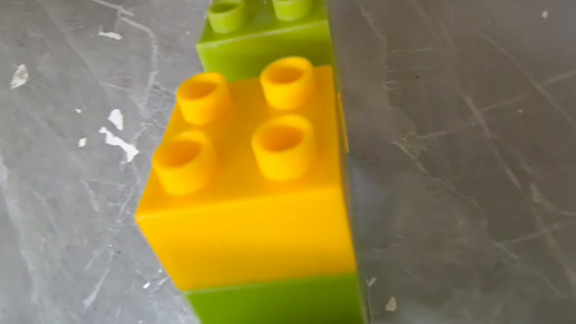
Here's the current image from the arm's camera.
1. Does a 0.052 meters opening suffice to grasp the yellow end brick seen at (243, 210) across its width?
yep
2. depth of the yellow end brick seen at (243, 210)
67 millimeters.
